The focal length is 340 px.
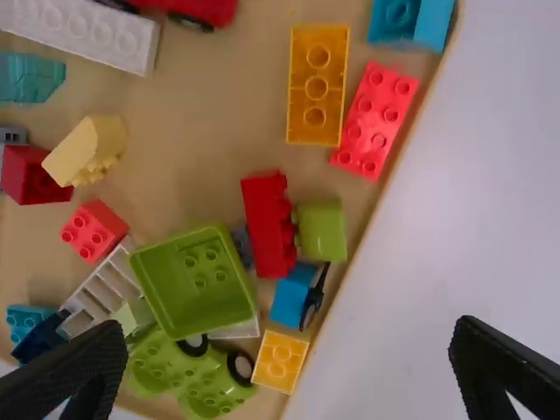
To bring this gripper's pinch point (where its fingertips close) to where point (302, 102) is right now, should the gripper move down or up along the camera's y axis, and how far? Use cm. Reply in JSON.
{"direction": "up", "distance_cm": 9.8}

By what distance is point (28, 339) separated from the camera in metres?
0.23

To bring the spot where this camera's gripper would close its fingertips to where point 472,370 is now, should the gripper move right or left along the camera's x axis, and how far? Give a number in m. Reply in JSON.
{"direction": "right", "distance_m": 0.046}

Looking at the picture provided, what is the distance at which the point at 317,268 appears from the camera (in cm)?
23.5

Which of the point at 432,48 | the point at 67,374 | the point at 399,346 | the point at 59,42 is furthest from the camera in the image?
the point at 399,346

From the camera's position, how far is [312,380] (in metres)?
0.28

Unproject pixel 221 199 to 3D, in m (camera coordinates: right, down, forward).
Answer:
(-0.046, -0.010, 0.241)

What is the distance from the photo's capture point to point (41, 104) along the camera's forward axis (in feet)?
0.78

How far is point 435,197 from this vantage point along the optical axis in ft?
0.73

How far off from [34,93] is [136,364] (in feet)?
0.65

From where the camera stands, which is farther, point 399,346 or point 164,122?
point 399,346

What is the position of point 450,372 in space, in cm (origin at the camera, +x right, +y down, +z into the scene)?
(12.4, 12.1, 25.8)

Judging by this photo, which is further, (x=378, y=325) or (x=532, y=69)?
(x=378, y=325)

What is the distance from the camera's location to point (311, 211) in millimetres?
208

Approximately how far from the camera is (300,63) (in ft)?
0.62

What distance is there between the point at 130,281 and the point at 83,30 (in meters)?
0.17

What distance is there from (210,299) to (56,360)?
6.76 inches

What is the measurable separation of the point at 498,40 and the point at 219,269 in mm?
219

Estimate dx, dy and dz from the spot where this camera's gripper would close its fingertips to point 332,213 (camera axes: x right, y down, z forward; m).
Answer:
(0.026, -0.034, 0.107)

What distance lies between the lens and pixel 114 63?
0.21 metres

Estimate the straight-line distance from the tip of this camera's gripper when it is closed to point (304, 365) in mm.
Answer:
190

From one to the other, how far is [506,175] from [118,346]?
0.23m

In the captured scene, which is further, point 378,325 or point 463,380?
point 378,325

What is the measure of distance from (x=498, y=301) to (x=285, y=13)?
0.24m

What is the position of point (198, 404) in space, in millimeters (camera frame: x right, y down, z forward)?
(-67, 142, 252)

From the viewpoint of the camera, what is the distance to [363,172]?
21.3 centimetres

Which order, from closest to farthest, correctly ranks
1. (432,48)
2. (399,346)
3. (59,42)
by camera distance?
(432,48), (59,42), (399,346)
